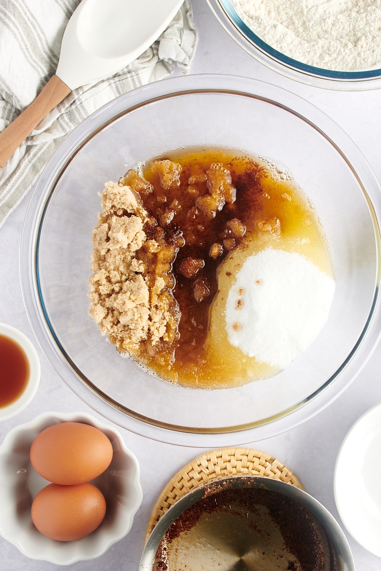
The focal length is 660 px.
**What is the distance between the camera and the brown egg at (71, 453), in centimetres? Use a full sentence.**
The brown egg at (71, 453) is at a depth of 45.3 centimetres.

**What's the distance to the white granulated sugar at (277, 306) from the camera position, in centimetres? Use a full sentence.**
The range from the camera to the white granulated sugar at (277, 306) is 44.5 centimetres.

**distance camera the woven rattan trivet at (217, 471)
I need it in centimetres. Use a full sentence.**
The range from the camera to the woven rattan trivet at (217, 471) is 48.5 centimetres.

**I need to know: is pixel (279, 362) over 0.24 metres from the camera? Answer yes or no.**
Yes.

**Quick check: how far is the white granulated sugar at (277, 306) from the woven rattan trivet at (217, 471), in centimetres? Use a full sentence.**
The distance from the white granulated sugar at (277, 306) to the woven rattan trivet at (217, 471) is 13.5 centimetres.

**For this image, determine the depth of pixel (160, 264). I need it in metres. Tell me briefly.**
The camera is separated from pixel (160, 264) by 0.445 metres.

